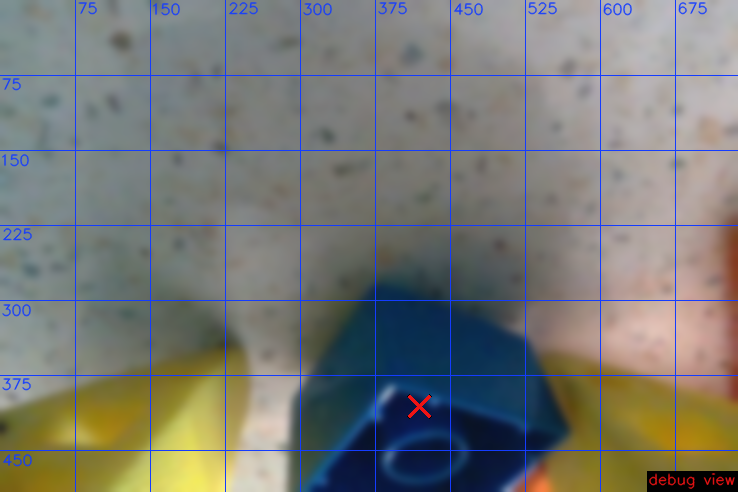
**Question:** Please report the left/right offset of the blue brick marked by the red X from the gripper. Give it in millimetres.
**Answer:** 5 millimeters right.

